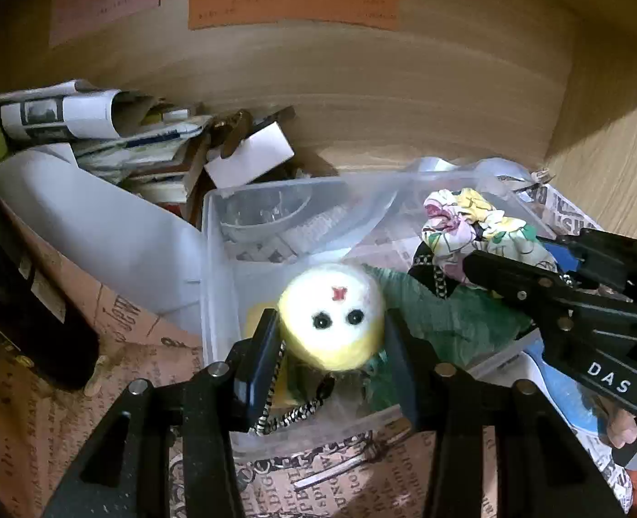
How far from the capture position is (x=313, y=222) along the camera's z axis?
9.64 inches

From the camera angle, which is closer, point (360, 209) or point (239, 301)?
point (239, 301)

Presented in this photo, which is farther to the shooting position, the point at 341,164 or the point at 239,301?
the point at 341,164

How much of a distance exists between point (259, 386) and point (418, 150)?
33.1 centimetres

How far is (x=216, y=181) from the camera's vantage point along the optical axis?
22.1 cm

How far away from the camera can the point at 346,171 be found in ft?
1.068

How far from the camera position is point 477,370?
103 millimetres

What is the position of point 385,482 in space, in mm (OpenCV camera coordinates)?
(37, 133, 123)

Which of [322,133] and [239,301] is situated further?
[322,133]

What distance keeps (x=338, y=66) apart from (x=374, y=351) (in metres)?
0.263

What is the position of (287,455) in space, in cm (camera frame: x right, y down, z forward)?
(-1.9, 11.4, 13.3)

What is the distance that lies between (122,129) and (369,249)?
0.233 meters

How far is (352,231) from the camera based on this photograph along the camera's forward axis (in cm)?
26.2

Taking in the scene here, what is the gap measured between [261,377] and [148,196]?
169 millimetres

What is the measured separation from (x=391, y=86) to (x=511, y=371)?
0.980ft

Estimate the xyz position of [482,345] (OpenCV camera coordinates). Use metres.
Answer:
(0.082, 0.045, 0.119)

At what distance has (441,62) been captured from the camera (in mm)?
236

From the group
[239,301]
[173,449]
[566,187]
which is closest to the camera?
[173,449]

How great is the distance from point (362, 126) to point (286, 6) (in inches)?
6.28

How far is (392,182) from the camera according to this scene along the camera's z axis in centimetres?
21.9

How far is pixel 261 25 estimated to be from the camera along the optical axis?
19.0cm

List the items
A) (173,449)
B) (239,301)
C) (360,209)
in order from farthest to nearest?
1. (360,209)
2. (239,301)
3. (173,449)

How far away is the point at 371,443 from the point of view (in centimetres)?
14.0
